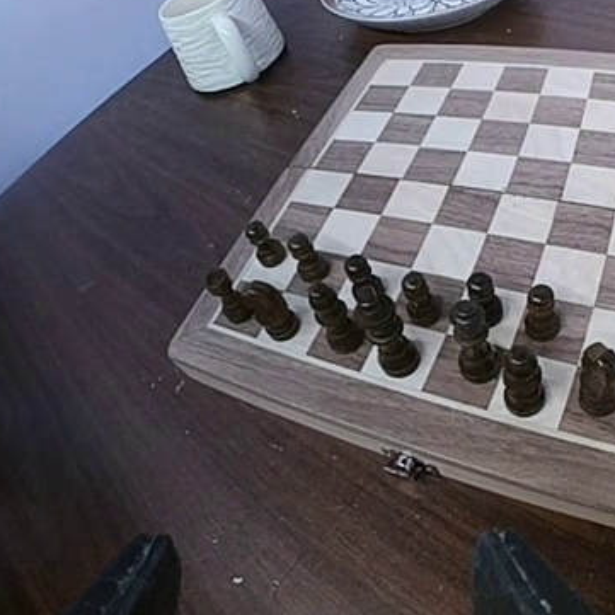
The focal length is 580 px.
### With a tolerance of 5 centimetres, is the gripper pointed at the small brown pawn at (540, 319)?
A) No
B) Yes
A)

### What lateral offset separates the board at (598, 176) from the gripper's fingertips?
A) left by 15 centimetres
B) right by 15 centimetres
B)

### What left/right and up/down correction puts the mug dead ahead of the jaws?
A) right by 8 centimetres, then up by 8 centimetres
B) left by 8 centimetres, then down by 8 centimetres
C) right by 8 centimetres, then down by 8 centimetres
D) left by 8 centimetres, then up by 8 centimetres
D)

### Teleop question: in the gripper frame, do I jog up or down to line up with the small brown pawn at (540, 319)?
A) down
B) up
A)

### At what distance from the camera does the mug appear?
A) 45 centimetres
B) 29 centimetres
A)

